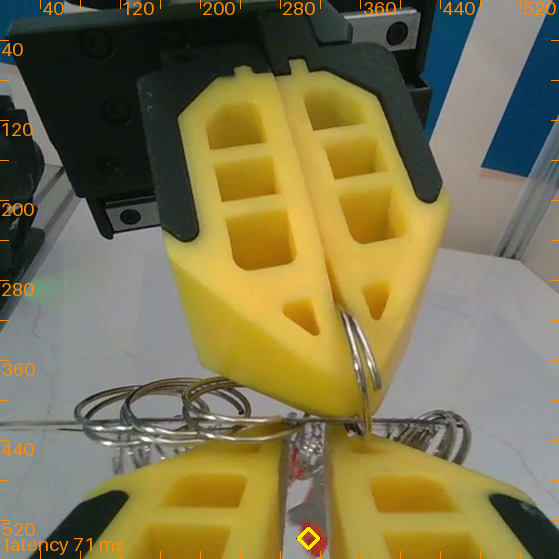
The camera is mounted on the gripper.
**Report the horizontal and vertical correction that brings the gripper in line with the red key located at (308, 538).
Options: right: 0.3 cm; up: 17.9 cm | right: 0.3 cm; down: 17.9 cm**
right: 0.3 cm; down: 17.9 cm

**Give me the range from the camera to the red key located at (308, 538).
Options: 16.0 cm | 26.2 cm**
26.2 cm

